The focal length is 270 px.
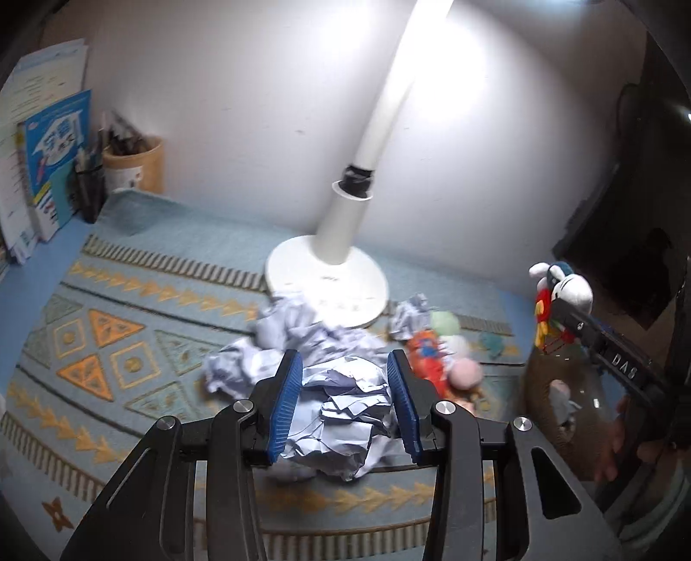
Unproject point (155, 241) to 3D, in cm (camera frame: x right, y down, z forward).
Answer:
(-25.0, -6.3, 28.7)

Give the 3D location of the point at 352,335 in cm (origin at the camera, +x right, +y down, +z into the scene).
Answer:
(0.9, 4.3, 24.0)

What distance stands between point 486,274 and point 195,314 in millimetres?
477

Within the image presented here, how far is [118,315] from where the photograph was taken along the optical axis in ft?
0.673

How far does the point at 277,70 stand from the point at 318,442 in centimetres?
35.1

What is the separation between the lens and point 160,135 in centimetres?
26.1

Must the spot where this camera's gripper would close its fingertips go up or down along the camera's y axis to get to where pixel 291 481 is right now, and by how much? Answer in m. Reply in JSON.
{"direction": "down", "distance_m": 0.121}

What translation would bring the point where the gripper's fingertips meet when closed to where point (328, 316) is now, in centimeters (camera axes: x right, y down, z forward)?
(-1.4, -0.4, 15.0)

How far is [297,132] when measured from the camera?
0.288 metres

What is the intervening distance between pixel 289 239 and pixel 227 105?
0.209m

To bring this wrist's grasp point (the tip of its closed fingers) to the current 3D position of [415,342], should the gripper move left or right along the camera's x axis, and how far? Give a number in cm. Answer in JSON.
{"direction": "right", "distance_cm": 6.5}

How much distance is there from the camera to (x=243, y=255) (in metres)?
0.322

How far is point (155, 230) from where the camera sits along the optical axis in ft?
0.974

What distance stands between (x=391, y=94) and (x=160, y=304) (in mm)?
314

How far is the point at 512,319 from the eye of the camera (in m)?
0.425

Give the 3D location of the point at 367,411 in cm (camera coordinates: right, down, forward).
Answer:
(1.0, 5.2, 10.3)

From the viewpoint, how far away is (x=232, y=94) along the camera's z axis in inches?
9.52

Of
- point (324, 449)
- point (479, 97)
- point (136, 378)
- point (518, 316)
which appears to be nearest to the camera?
point (324, 449)

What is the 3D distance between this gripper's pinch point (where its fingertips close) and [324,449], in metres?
0.048

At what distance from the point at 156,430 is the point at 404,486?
0.221 metres

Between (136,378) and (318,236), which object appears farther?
(318,236)

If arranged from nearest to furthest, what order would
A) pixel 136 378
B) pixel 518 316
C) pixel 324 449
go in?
1. pixel 324 449
2. pixel 136 378
3. pixel 518 316

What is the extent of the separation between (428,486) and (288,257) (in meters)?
0.301

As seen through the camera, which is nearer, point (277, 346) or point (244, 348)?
point (244, 348)

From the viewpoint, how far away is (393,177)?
1.087ft

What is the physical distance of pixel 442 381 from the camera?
230 millimetres

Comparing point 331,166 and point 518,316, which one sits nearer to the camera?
point 331,166
